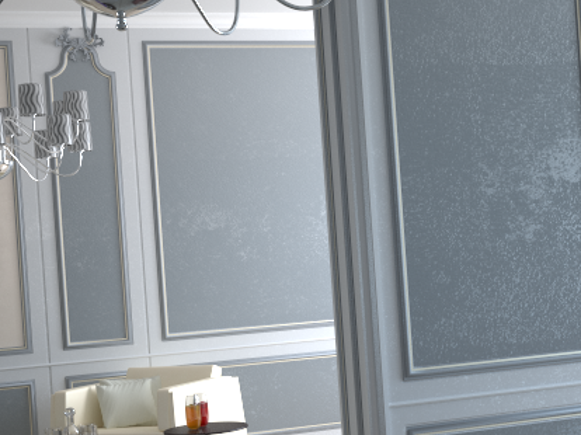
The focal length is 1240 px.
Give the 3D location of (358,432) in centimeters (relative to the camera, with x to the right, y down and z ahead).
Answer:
(24, 75, 431)

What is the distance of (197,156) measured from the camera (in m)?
7.83

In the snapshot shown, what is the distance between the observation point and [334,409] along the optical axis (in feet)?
26.3

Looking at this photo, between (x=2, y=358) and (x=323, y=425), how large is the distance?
2.02 metres

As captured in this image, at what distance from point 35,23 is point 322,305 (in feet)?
8.05

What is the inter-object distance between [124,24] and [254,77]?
18.6 ft

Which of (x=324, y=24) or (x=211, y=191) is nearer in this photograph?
(x=324, y=24)

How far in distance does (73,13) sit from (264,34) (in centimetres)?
119

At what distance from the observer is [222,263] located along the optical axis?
784 cm

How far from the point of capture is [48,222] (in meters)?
7.56

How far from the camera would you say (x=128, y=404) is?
23.0ft

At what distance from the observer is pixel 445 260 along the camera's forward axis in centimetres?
433

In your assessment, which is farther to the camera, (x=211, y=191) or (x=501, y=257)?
(x=211, y=191)

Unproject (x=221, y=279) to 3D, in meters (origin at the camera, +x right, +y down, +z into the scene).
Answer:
(-0.43, 0.39, 7.83)

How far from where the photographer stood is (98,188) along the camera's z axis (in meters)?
7.65

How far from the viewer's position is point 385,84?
4295mm

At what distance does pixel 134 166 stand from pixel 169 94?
1.63 ft

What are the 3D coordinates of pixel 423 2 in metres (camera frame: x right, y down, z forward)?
(0.47, -0.75, 4.36)

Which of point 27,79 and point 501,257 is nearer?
point 501,257

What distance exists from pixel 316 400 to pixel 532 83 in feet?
12.9

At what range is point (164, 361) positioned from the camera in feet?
25.3
